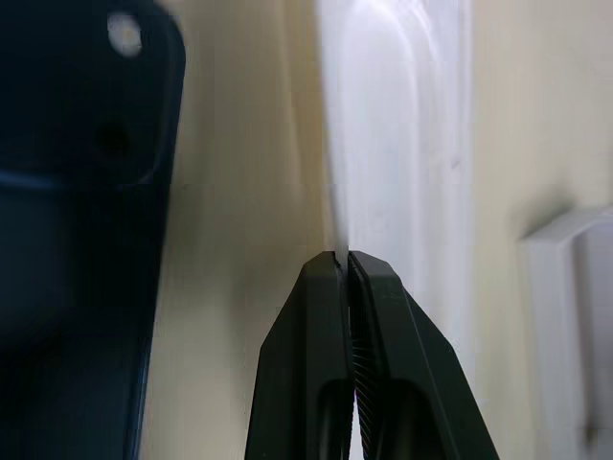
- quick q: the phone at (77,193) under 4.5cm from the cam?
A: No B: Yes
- A: No
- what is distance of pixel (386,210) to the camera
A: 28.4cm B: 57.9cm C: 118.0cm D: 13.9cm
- D: 13.9cm
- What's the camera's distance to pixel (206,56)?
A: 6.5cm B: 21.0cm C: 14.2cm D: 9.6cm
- D: 9.6cm
